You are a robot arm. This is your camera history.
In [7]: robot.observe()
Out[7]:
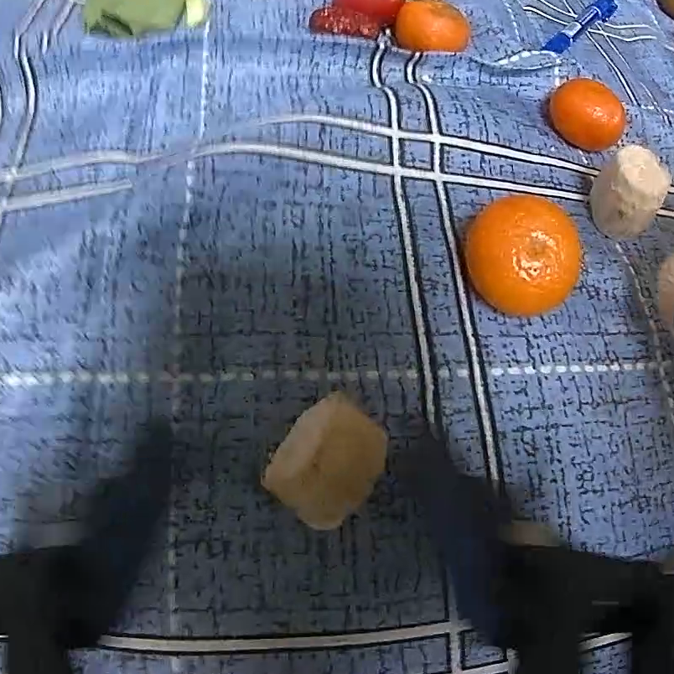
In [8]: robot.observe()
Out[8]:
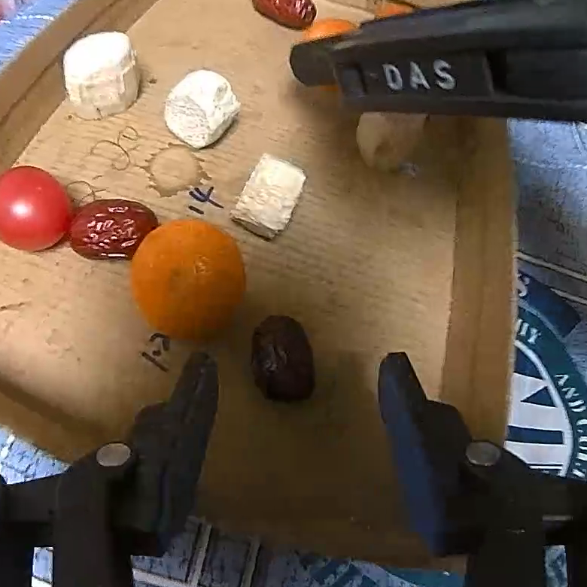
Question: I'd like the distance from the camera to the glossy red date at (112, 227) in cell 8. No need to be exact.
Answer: Maybe 142 millimeters.

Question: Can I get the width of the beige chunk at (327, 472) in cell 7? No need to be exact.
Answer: About 28 millimeters across.

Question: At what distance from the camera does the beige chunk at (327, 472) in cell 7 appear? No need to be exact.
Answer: Estimated at 104 millimeters.

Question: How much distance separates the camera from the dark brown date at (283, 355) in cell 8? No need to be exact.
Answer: Maybe 135 millimeters.

